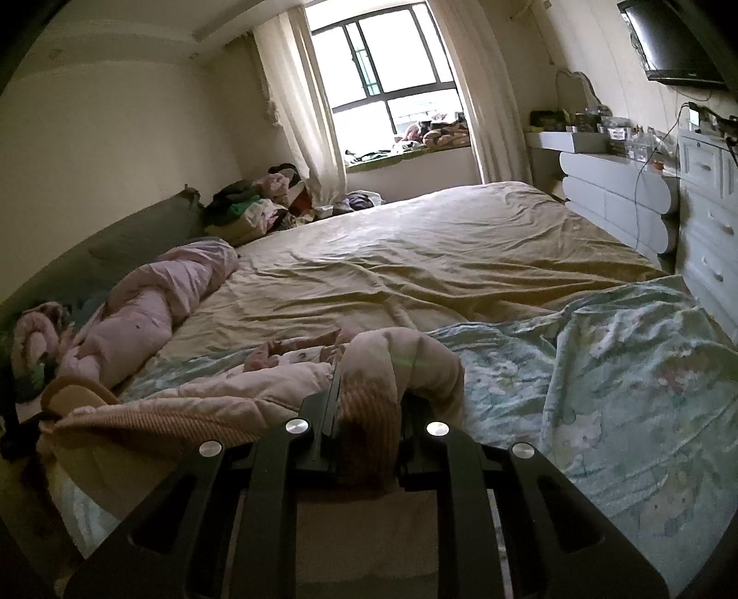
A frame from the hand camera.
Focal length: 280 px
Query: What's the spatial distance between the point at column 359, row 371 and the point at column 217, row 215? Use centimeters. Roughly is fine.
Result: about 219 centimeters
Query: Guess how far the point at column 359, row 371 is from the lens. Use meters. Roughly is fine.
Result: about 0.09 meters
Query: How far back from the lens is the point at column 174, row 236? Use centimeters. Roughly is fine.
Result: about 160 centimeters
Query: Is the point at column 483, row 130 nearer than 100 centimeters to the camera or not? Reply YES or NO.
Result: NO
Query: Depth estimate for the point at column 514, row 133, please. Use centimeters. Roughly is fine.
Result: about 197 centimeters
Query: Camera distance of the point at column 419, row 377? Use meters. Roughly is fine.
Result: about 0.10 meters
